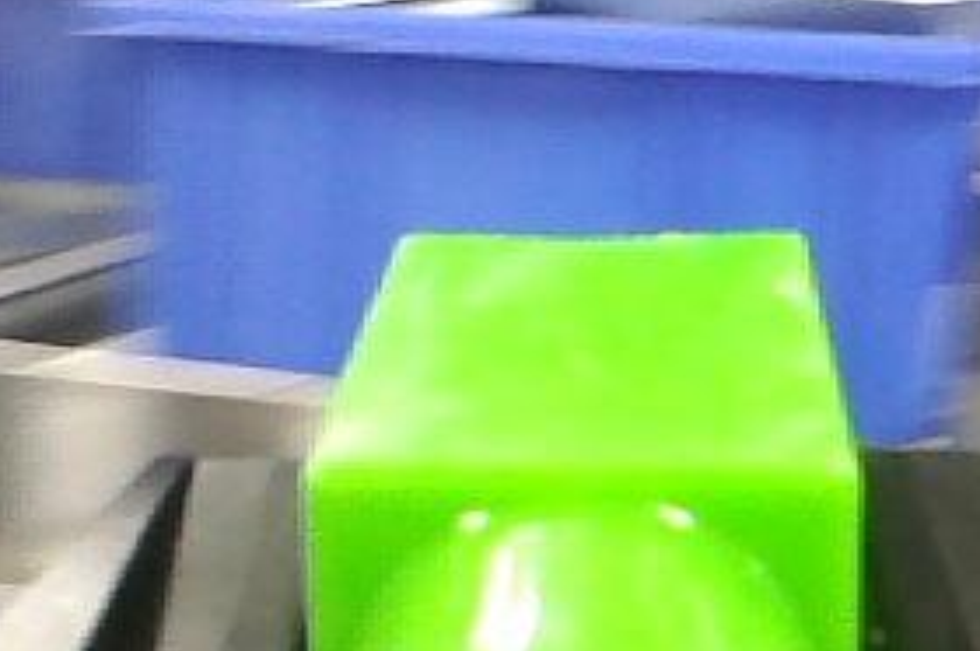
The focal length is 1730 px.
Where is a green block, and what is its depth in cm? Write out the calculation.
Location: (582, 474)
Edges: (309, 612), (862, 612)
Size in the image = 862 − 309 = 553 px
Physical size ≈ 3.1 cm
Distance from the camera = focal length × physical size ÷ size in the image = 1730 × 3.1 ÷ 553 = 9.7 cm
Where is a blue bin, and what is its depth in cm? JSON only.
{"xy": [533, 190], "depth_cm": 69.7}
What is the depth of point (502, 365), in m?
0.106
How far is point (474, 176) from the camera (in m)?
0.702
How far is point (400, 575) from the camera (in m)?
0.095
